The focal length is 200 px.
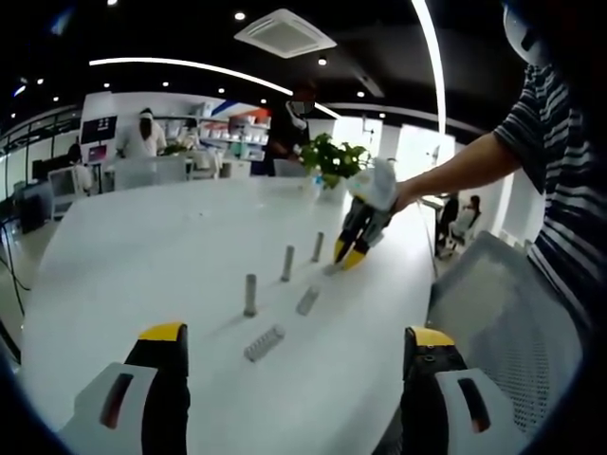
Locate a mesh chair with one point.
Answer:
(503,314)

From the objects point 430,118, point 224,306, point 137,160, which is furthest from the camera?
point 430,118

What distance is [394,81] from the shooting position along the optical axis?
2758 mm

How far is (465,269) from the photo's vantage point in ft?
0.98

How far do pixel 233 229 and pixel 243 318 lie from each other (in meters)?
0.29

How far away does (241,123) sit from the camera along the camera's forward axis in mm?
3630

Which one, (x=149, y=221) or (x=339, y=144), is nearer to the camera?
(x=149, y=221)

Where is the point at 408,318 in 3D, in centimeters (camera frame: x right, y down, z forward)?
(16.6, 12.8, 25.9)

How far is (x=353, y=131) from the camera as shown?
4.92 metres

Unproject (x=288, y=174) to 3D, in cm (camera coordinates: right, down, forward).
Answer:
(-9.6, -48.4, 156.4)

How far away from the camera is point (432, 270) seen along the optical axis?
420 mm

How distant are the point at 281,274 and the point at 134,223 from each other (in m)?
0.43

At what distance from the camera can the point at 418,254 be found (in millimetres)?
501

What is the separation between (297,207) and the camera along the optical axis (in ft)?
2.48

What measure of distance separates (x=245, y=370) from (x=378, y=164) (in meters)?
0.31

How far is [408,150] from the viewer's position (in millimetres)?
4053

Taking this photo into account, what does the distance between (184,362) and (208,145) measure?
16.769 ft

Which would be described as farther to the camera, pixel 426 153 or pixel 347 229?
pixel 426 153
